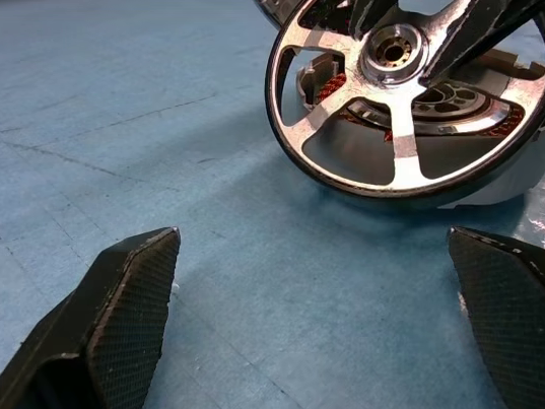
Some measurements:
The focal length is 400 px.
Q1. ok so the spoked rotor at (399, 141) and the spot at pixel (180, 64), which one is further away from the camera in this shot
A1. the spot at pixel (180, 64)

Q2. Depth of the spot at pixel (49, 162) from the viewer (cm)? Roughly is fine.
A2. 17 centimetres

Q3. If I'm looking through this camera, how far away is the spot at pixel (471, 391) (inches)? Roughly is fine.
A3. 3 inches

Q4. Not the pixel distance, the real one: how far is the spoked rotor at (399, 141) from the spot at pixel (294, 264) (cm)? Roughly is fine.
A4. 5 centimetres

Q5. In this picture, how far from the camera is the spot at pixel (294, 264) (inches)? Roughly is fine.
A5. 5 inches

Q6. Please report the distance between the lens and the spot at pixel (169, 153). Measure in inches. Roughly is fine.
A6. 7 inches

